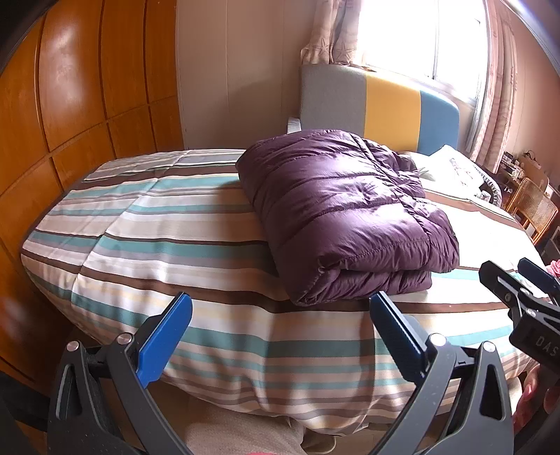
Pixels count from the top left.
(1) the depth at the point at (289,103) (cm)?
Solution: 129.0 centimeters.
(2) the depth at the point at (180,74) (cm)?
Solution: 117.3 centimeters.
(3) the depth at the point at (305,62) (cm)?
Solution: 99.7 centimeters.
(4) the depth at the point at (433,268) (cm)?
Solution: 18.8 centimeters.
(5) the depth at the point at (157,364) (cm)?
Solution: 6.5 centimeters.
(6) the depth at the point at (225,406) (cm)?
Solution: 16.1 centimeters.
